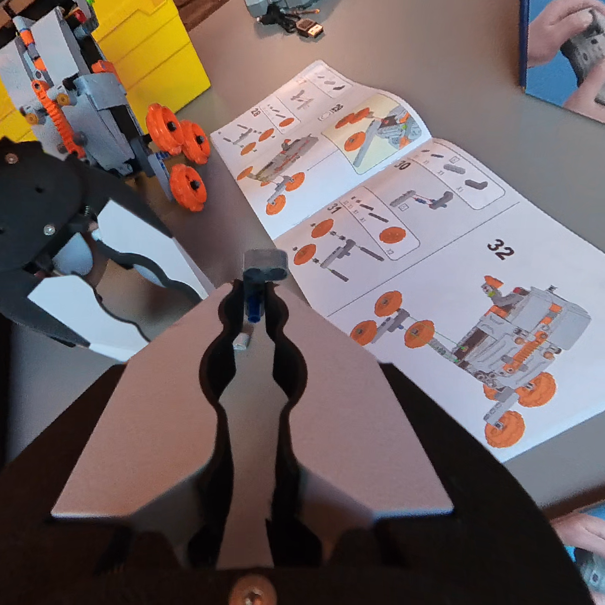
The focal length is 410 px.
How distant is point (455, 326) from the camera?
0.666ft

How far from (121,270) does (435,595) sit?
0.344m

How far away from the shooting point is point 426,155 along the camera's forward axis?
10.53 inches

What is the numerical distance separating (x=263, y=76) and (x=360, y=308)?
320 millimetres

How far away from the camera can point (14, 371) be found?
319 mm

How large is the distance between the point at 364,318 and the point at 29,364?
0.924 ft

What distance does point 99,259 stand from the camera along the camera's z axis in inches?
10.35

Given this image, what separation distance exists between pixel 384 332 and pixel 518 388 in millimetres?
63

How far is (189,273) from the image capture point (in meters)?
0.239

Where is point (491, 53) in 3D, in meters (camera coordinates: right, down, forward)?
(0.129, -0.172, 0.307)

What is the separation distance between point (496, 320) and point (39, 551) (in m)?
0.195

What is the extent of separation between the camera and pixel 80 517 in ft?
0.194

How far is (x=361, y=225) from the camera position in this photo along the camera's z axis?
0.836 ft

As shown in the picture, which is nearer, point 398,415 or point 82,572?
point 82,572

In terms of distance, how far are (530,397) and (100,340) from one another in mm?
207

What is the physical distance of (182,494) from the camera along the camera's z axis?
0.064 meters

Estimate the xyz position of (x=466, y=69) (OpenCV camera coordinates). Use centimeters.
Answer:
(11.3, -16.4, 30.9)

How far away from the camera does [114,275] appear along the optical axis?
1.115ft

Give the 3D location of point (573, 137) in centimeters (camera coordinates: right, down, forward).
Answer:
(14.5, -8.9, 24.1)
